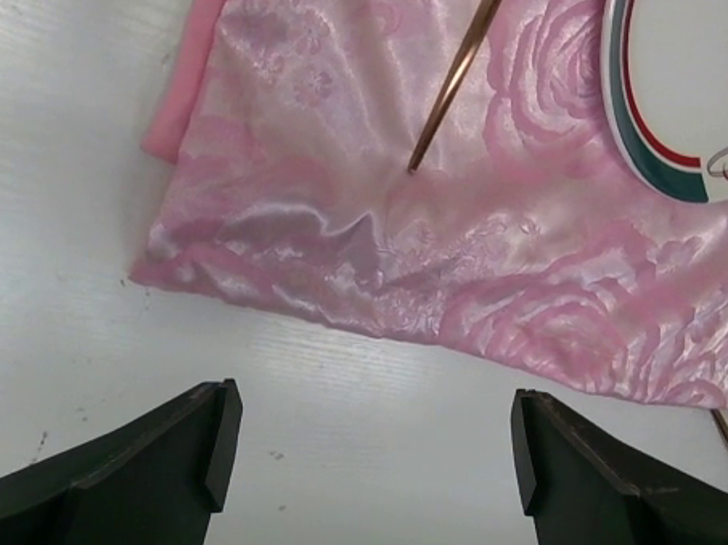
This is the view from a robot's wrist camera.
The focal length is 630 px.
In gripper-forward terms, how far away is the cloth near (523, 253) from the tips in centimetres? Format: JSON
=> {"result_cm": 17.2}
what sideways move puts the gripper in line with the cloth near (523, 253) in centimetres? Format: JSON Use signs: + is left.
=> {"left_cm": -7.4}
